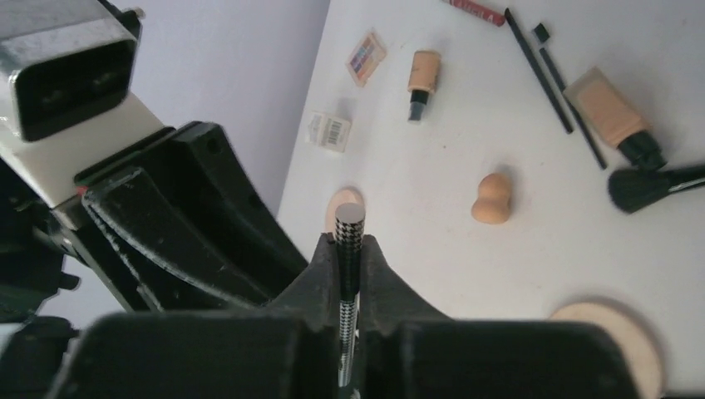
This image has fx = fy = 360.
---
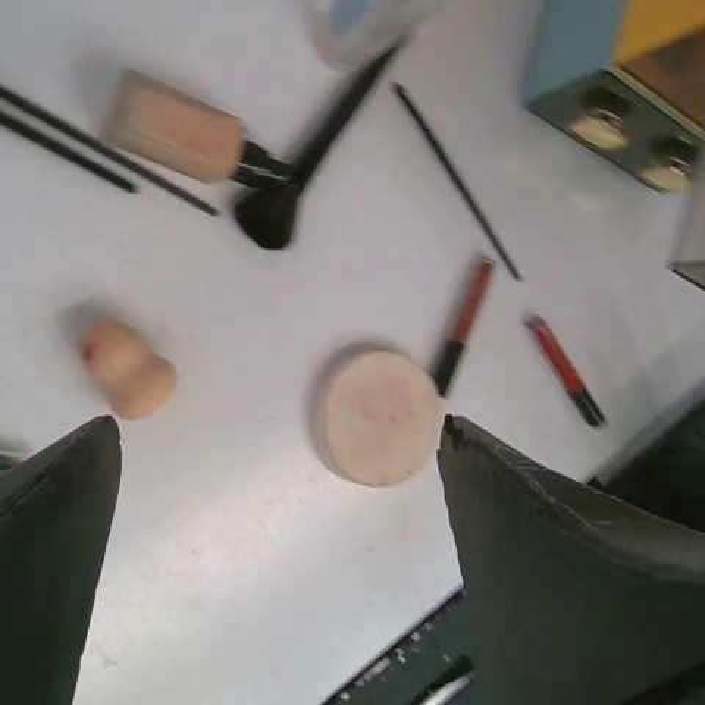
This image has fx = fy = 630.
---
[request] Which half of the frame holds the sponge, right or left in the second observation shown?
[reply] left
